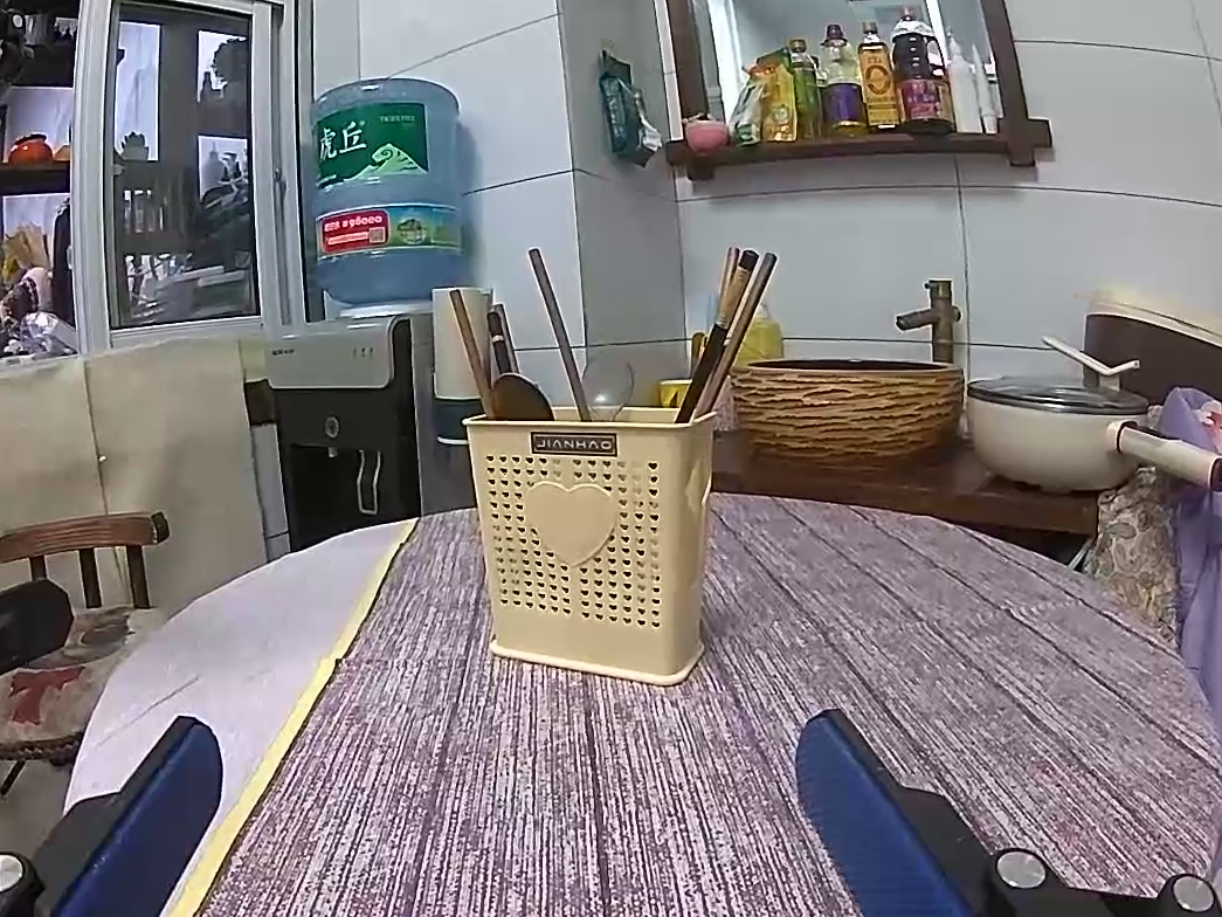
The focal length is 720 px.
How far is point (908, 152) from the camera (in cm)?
102.2
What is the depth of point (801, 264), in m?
1.251
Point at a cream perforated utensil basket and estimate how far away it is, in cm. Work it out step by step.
Position in the image: (592, 515)
Endpoints: (483, 546), (704, 546)
Size in pixels = 704 − 483 = 221 px
Real size ≈ 13.5 cm
Depth = focal length × real size / size in pixels = 720 × 13.5 / 221 = 44.0 cm
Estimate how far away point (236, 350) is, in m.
1.183
